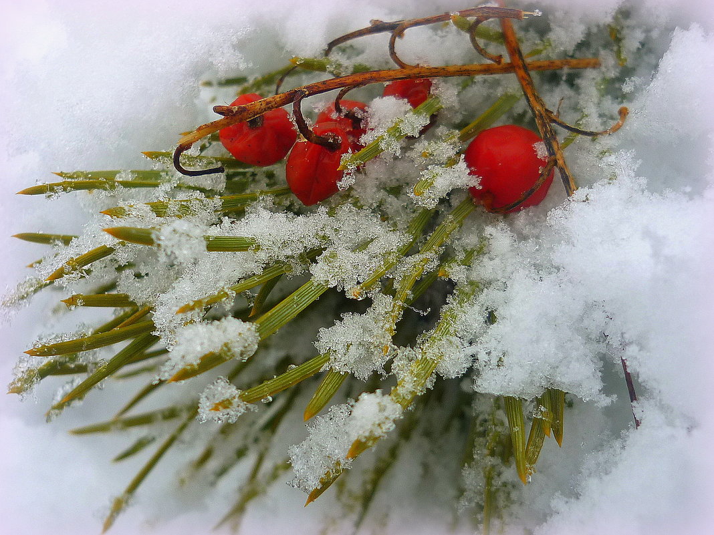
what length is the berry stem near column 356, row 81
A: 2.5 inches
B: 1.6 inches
B
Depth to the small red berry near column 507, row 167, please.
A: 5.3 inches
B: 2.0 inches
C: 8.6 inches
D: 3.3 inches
B
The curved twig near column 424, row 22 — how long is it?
0.8 inches
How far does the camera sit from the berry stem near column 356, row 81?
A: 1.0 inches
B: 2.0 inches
B
